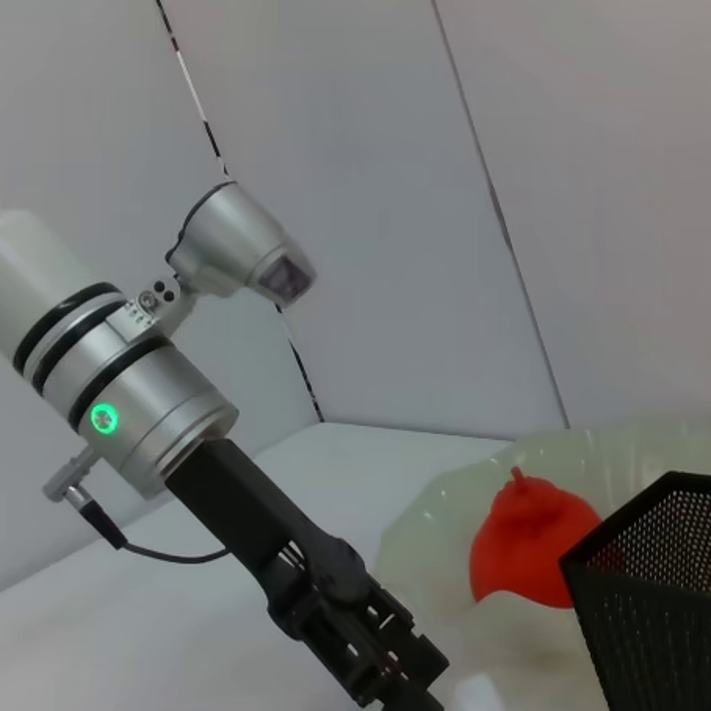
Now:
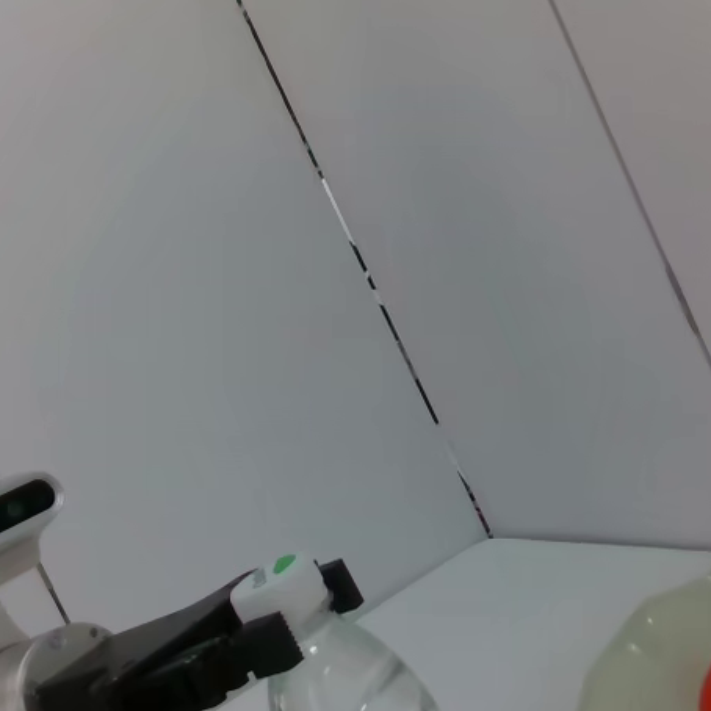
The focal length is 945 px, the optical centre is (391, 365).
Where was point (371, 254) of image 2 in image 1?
[229, 142]
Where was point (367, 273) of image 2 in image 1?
[223, 160]
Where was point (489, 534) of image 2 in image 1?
[321, 419]
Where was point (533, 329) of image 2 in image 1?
[374, 233]
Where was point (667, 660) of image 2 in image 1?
[451, 524]
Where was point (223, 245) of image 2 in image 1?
[78, 116]
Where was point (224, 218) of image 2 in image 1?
[81, 89]
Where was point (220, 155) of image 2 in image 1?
[80, 24]
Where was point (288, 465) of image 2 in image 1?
hidden
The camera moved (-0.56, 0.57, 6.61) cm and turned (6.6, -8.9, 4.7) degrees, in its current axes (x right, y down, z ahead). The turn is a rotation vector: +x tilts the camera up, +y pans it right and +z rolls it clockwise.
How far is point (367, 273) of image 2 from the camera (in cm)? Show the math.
Same point in image 1: (223, 160)
Lens distortion: small
Corrected for the turn = (223, 160) rotated by (-6.6, 8.9, -4.7) degrees = (362, 282)
Shift in y = 282 - 273 = 9 px, too small to triangulate
Depth by eye: about 99.5 cm
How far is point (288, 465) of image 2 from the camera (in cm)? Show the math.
Same point in image 1: hidden, so can't triangulate
Depth by eye: about 94.5 cm
